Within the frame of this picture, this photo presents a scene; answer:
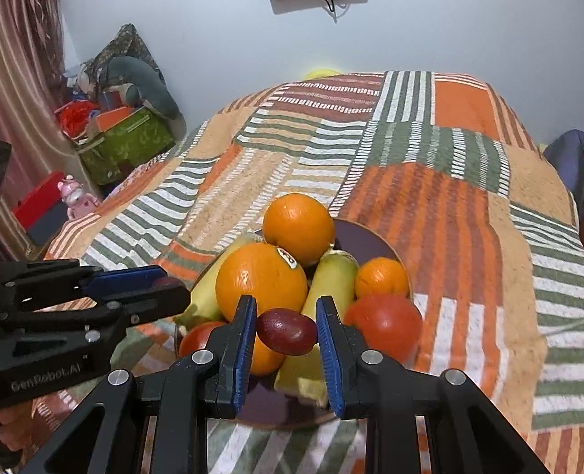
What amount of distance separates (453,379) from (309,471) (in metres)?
0.120

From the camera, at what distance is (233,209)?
338 mm

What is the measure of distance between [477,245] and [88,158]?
69.25 inches

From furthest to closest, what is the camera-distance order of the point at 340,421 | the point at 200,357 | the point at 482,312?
the point at 482,312 → the point at 340,421 → the point at 200,357

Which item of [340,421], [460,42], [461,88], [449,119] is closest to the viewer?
[340,421]

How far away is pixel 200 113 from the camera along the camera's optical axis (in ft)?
4.682

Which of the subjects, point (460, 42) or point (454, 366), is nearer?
point (454, 366)

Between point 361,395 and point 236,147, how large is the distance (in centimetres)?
40.6

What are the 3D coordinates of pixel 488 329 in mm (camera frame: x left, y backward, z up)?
(-144, -158, -67)

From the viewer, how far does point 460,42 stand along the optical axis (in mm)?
776

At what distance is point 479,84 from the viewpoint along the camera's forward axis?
16.55 inches

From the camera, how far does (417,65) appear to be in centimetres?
93.0

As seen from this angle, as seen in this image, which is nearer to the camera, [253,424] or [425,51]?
[253,424]

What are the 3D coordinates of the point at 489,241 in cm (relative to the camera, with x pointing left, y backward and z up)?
(-18.2, -21.0, -0.3)

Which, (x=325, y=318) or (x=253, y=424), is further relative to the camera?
(x=253, y=424)

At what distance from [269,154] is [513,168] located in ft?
1.157

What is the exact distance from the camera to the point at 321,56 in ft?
3.415

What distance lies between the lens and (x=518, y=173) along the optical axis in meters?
0.273

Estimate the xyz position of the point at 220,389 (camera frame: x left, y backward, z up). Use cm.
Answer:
(1.9, -6.7, -4.2)

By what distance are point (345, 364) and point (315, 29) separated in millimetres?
1286

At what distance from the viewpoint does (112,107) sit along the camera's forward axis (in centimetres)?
116.1

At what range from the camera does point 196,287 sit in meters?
0.218

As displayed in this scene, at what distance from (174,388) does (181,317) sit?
5.76 inches
